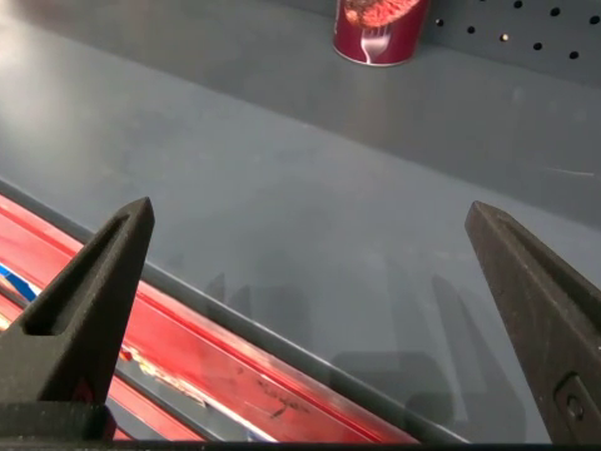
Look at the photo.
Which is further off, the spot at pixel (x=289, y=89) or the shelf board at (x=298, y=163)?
the spot at pixel (x=289, y=89)

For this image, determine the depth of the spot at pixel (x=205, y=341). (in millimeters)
about 162mm

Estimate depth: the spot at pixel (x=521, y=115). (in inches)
about 10.6in

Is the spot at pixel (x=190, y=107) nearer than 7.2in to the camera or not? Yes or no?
no

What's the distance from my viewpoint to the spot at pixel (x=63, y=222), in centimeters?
about 20.2cm

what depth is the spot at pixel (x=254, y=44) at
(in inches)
about 12.5in

